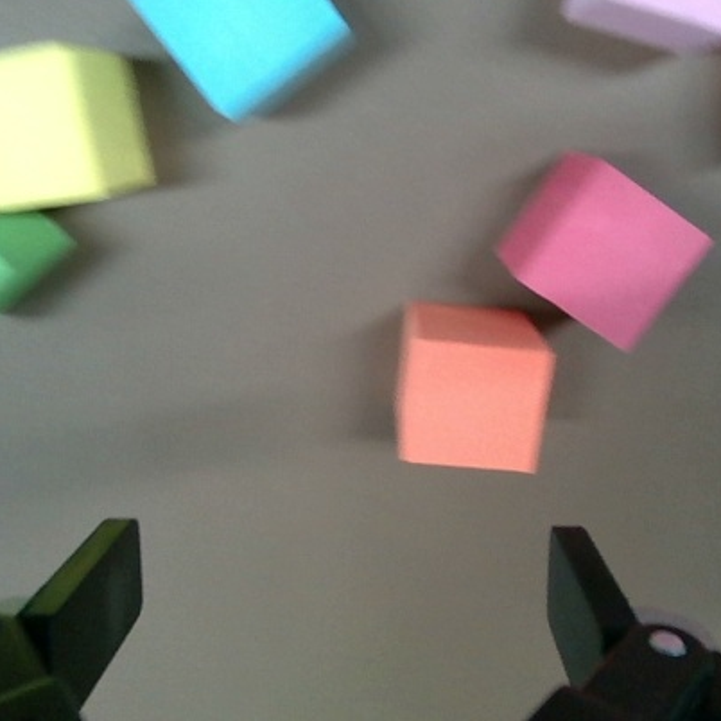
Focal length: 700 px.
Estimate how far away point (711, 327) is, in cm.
36.2
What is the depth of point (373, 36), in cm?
32.5
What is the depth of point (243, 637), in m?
0.414
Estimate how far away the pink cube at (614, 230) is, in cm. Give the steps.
Physical size ≈ 5.9 cm
Edge pixels: (560, 306), (644, 190)
Size in the image = √((644 − 560)² + (306 − 190)²) = 143 px
Distance from the camera = focal length × physical size / size in the image = 700 × 5.9 / 143 = 28.9 cm
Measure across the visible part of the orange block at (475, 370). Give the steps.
Physical size ≈ 7.6 cm
Edge pixels: (467, 467), (481, 310)
Size in the image = √((481 − 467)² + (467 − 310)²) = 158 px
